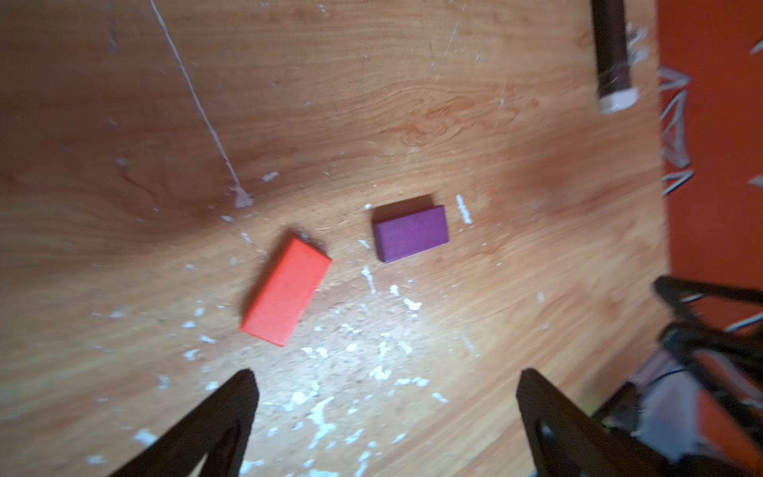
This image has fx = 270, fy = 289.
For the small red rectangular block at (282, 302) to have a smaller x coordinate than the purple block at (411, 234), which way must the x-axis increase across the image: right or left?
Right.
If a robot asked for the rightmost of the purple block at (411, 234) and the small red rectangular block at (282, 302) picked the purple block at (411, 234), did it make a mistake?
No.
